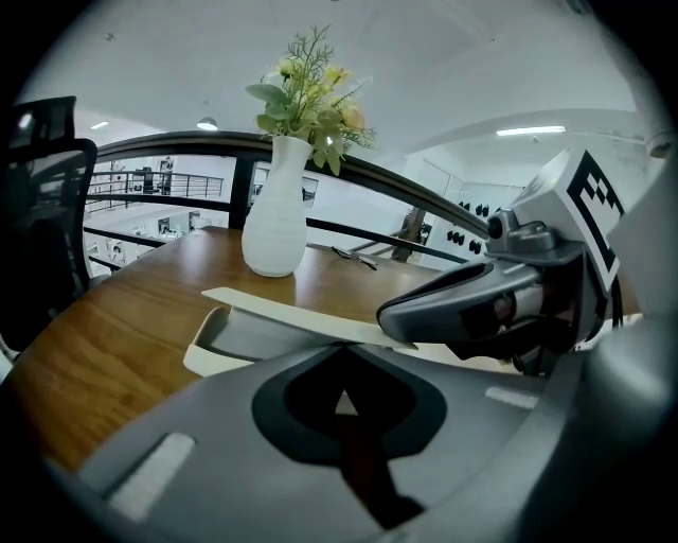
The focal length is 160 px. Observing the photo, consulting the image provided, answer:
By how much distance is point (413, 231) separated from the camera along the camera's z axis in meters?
2.170

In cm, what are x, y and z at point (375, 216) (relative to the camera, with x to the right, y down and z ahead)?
(61.4, -89.7, 269.8)

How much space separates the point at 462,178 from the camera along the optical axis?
295.2 centimetres

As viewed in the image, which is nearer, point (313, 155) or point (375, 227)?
point (313, 155)

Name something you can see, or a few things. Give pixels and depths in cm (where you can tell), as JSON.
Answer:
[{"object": "lid", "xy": [298, 315]}, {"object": "vase", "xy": [277, 217], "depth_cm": 20.2}]

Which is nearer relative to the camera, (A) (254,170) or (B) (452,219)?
(A) (254,170)

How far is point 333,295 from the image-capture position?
0.241m

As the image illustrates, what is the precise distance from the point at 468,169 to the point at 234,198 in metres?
4.560

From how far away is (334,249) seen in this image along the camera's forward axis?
42.6 cm

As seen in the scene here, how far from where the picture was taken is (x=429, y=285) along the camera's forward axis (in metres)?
0.115

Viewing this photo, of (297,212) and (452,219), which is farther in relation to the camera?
(452,219)

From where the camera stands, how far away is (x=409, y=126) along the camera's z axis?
2.112 meters

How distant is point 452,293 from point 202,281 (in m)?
0.270

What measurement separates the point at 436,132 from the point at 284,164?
2523mm

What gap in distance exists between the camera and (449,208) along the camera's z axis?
1.880 ft

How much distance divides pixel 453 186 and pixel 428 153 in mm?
1130

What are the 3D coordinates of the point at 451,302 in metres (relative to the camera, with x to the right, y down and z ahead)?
(0.061, 0.019, 0.076)

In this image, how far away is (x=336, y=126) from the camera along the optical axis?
171 millimetres
